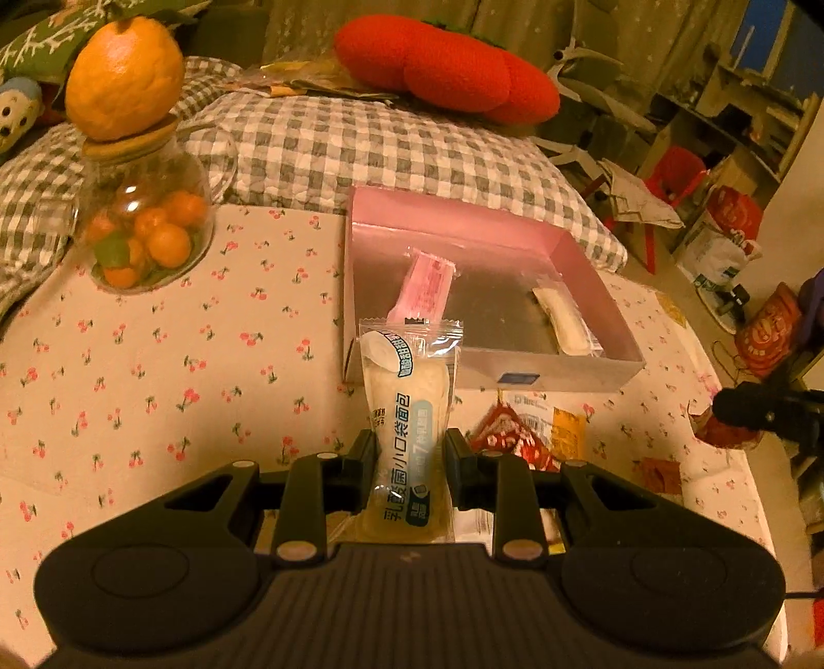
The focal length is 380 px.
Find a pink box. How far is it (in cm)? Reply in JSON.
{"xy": [499, 251], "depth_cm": 41.2}
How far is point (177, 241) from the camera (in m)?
0.27
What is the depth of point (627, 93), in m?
1.56
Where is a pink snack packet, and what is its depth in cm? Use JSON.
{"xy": [425, 291], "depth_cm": 29.5}
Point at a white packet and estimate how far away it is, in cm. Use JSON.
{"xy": [410, 363], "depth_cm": 16.0}
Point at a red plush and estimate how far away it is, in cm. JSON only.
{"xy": [450, 70], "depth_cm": 38.8}
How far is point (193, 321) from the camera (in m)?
0.26
